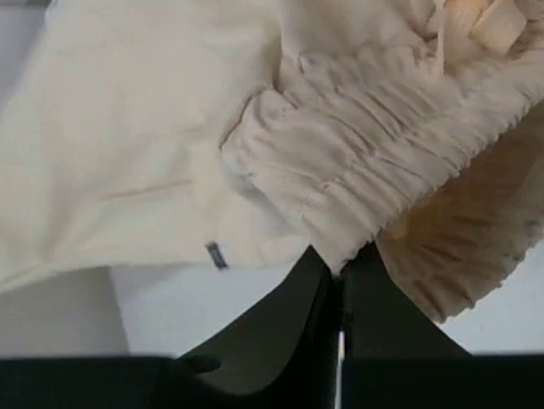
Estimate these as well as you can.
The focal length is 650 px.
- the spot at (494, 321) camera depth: 403 mm
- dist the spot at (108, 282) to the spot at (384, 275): 954 mm
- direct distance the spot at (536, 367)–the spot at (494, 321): 398 mm
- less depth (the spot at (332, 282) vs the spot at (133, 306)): the spot at (332, 282)
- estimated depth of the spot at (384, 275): 109 mm
